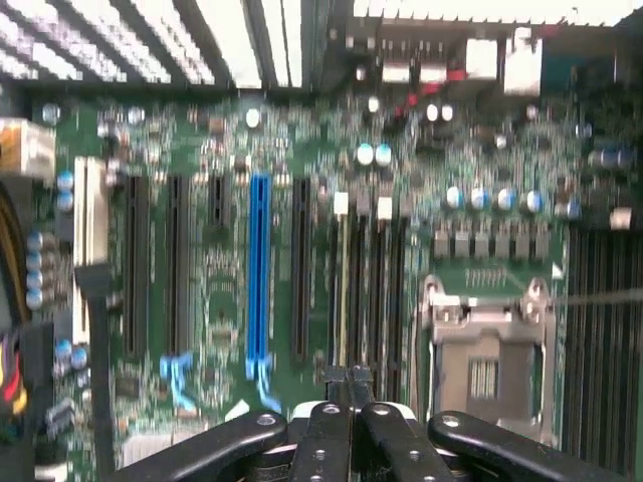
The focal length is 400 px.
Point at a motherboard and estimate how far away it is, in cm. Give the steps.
Location: (279, 243)
Endpoints: (29, 291), (566, 281)
Apparent size = sqrt((566 - 29)^2 + (291 - 281)^2) = 537 px
True size ≈ 27.2 cm
Distance from the camera = focal length * true size / apparent size = 400 * 27.2 / 537 = 20.3 cm
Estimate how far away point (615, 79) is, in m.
0.181
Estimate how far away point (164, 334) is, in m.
0.200
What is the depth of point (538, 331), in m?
0.200
